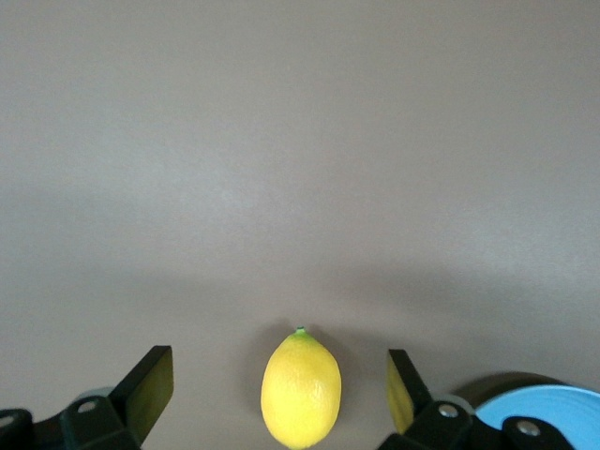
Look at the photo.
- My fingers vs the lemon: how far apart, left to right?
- It's 0.009 m to the right.
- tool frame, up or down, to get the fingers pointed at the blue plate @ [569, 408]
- Go down.
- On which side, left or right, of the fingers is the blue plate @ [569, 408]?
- Right, judging by the image.
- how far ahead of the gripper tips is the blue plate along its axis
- 0.128 m in the pointing direction.
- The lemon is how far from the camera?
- Estimated at 0.267 m.
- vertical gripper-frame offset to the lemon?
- The lemon is 0.068 m down.
